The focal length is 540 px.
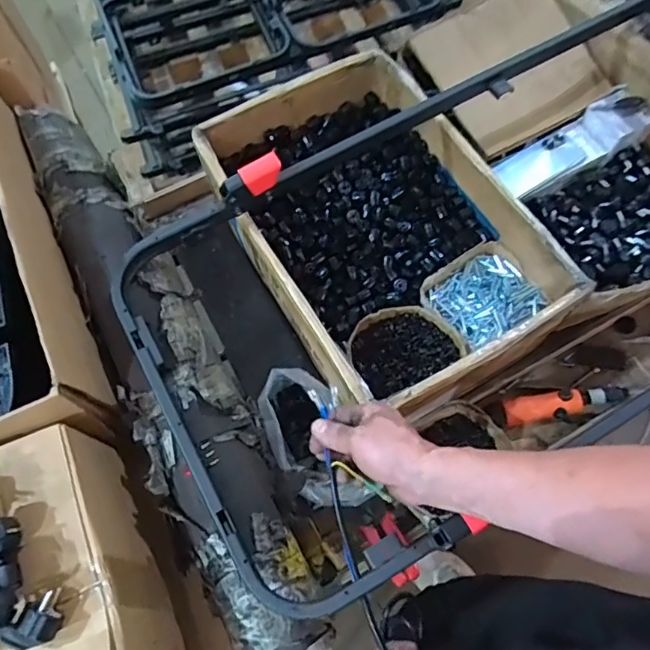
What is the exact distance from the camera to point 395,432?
52.8 centimetres

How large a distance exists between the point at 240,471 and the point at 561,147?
2.545ft

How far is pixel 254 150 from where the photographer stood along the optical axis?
898 mm

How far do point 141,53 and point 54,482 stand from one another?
176.4cm

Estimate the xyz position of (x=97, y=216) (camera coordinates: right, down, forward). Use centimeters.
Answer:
(-31.7, -15.1, 75.3)

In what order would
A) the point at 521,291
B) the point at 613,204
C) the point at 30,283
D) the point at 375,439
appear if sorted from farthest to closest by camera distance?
1. the point at 613,204
2. the point at 521,291
3. the point at 30,283
4. the point at 375,439

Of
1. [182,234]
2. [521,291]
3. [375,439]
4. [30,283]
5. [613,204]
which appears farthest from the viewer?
[613,204]

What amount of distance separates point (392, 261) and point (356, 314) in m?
0.12

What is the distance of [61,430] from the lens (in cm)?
56.5

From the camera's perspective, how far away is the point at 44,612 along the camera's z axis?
1.593 ft

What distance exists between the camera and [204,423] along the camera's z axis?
63.4 centimetres

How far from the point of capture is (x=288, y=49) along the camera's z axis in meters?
1.62

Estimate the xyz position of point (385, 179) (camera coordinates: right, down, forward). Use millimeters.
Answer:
(99, -239, 887)

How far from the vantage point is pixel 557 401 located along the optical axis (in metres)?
0.80

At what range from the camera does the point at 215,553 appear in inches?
22.82

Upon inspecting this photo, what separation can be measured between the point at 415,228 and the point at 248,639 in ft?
2.03

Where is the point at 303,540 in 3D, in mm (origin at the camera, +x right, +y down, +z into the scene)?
(-30, 306, 769)

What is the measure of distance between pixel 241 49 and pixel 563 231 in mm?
1491

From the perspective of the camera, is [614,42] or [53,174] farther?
[614,42]

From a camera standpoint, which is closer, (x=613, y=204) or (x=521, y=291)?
(x=521, y=291)

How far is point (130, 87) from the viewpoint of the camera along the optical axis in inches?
63.44

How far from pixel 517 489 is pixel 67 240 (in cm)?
65.1
